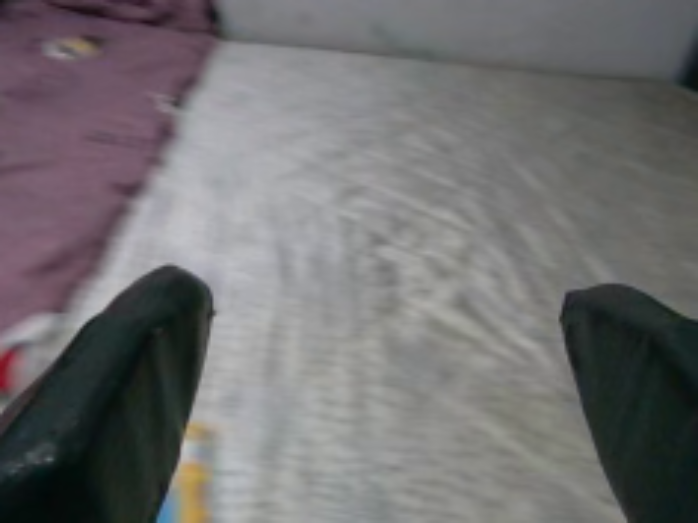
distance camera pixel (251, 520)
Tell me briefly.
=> Around 36.3 cm.
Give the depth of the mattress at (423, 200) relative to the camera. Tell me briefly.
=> Roughly 77.2 cm from the viewpoint.
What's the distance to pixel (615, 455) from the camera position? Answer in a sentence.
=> I'd estimate 8.6 cm.
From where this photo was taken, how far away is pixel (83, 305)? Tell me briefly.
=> Around 51.4 cm.
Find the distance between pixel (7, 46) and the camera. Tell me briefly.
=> Close to 98.4 cm.
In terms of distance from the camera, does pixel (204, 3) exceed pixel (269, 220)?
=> Yes
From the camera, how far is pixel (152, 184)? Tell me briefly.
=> About 71.2 cm.
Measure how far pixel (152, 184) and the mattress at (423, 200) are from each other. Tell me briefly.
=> Estimated: 36.7 cm.
